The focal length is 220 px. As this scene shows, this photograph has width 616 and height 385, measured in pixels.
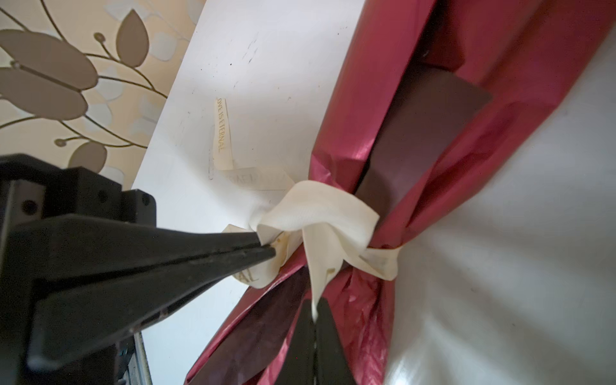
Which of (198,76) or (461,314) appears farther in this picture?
(198,76)

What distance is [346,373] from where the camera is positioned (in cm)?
5.8

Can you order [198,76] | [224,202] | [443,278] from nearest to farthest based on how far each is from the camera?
[443,278], [224,202], [198,76]

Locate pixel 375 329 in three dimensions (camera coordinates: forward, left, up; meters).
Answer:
(0.132, -0.037, -0.081)

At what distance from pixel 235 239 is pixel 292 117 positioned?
162 mm

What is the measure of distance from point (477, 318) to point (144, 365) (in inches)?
16.49

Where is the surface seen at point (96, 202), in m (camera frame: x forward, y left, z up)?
(0.105, 0.107, -0.007)

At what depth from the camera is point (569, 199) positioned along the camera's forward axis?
0.330ft

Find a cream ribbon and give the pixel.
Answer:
(320,212)

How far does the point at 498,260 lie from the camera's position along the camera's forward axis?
0.365 ft

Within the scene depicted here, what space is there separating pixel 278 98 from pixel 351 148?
0.563 ft

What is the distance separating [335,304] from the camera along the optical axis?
0.431 ft

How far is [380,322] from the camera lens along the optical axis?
13.1 cm

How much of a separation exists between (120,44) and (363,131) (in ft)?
2.17

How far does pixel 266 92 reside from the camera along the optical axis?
27.3 centimetres

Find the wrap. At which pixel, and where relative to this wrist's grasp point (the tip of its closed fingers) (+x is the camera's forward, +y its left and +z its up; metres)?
(357,112), offset (0.018, -0.023, 0.087)

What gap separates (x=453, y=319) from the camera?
0.387 ft

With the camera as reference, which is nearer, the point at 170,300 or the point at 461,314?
the point at 170,300

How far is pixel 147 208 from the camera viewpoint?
0.13 m
